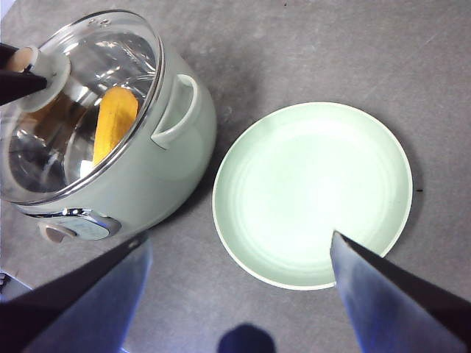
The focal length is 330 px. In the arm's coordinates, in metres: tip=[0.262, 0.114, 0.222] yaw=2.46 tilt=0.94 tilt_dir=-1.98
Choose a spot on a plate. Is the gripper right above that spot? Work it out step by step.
Plate: at (313, 194)
Where the gripper would land: (317, 311)
Offset right in the picture ≈ 0.009 m
Offset up in the picture ≈ 0.114 m
Picture right, in the arm's axes = (cos(yaw), sin(yaw)) = (cos(2.46), sin(2.46)) = (-0.777, 0.630)
Picture up, in the arm's axes = (-sin(yaw), cos(yaw)) = (-0.630, -0.777)
Move = offset right × picture right + offset up × picture up = 0.009 × (-0.777, 0.630) + 0.114 × (-0.630, -0.777) = (-0.079, -0.083) m
Goal = tip + move = (0.262, 0.114) + (-0.079, -0.083) = (0.183, 0.031) m
Distance to move = √((-0.079)² + (-0.083)²) = 0.115 m
Lined up (within 0.02 m)? 0.115 ≥ 0.02, so no
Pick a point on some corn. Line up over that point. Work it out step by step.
Corn: at (116, 125)
Where the gripper would land: (317, 311)
Offset right in the picture ≈ -0.200 m
Offset up in the picture ≈ 0.201 m
Picture right, in the arm's axes = (cos(yaw), sin(yaw)) = (cos(2.46), sin(2.46)) = (-0.777, 0.630)
Picture up, in the arm's axes = (-sin(yaw), cos(yaw)) = (-0.630, -0.777)
Move = offset right × picture right + offset up × picture up = -0.200 × (-0.777, 0.630) + 0.201 × (-0.630, -0.777) = (0.029, -0.282) m
Goal = tip + move = (0.262, 0.114) + (0.029, -0.282) = (0.291, -0.168) m
Distance to move = √(0.029² + (-0.282)²) = 0.283 m
Lined up before the move (within 0.02 m)? 0.283 ≥ 0.02, so no
